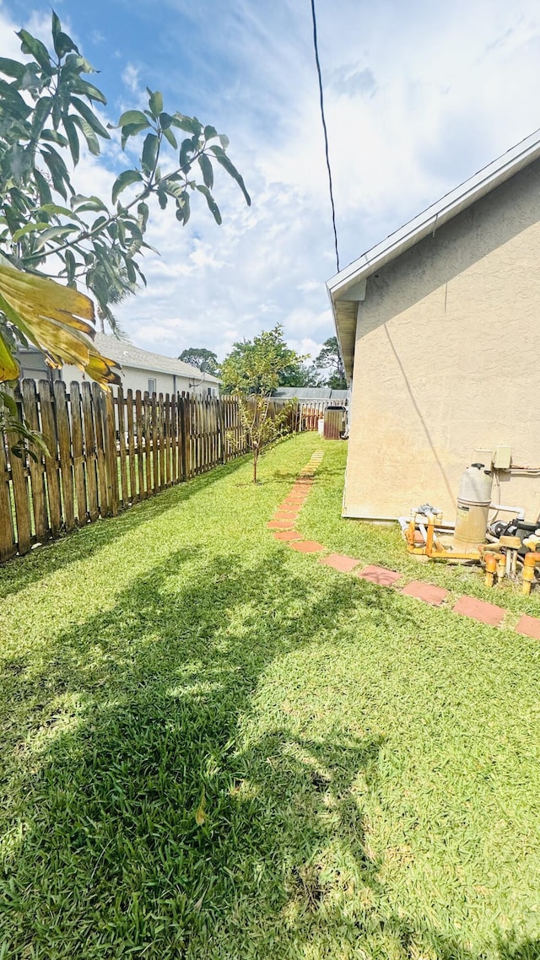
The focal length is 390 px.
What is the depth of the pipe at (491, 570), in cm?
428.1
